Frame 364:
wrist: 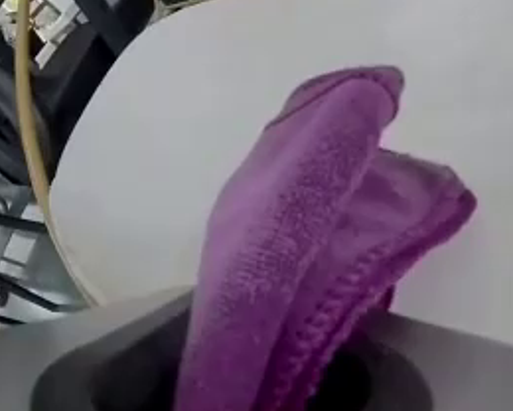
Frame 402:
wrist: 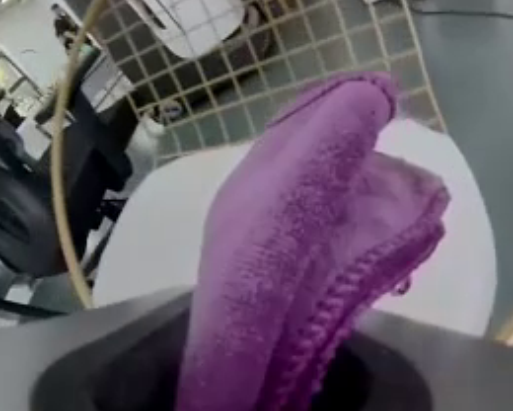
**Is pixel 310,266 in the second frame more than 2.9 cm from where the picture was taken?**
yep

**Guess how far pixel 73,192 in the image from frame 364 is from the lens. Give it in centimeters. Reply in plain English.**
19.8 cm or so.

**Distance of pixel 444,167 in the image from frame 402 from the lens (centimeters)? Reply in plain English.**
22.2 cm.

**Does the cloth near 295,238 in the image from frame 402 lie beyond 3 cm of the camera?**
yep

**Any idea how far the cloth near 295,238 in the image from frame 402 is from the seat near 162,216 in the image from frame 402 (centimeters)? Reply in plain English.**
About 33.5 cm, straight-line.

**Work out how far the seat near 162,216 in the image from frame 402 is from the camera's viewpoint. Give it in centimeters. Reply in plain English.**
Roughly 37.8 cm.

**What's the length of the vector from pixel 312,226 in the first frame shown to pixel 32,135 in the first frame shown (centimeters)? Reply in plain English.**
Approximately 26.2 cm.

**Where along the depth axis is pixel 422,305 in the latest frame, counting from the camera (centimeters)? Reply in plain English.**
I'd estimate 19.4 cm.

